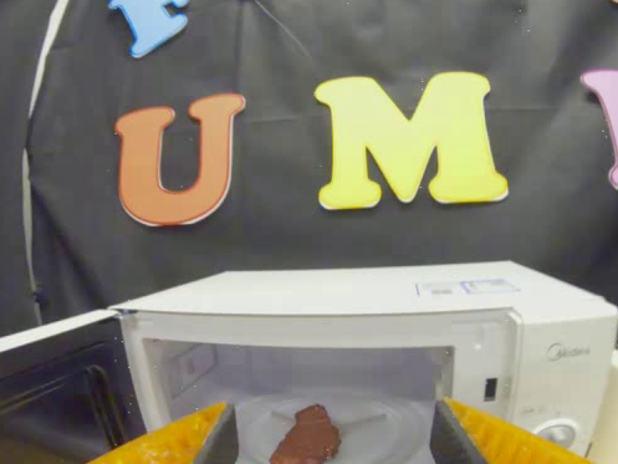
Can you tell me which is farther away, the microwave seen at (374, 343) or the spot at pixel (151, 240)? The spot at pixel (151, 240).
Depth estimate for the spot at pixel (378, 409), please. 47.8 centimeters.
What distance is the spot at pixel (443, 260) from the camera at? 70.5 centimeters.
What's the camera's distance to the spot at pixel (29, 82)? 81.7 centimeters.
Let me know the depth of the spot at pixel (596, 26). 61.9 centimeters.
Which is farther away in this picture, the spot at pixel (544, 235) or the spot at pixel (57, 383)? The spot at pixel (544, 235).
